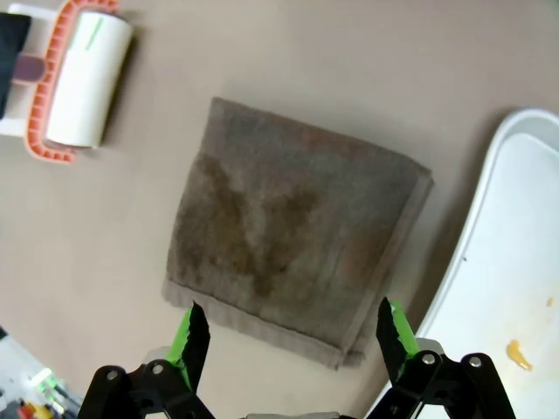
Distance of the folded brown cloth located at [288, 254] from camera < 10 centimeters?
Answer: No
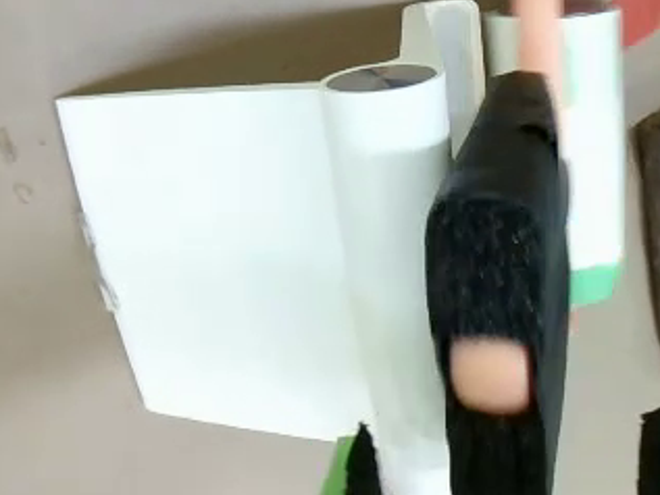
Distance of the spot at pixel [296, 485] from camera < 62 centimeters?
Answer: Yes
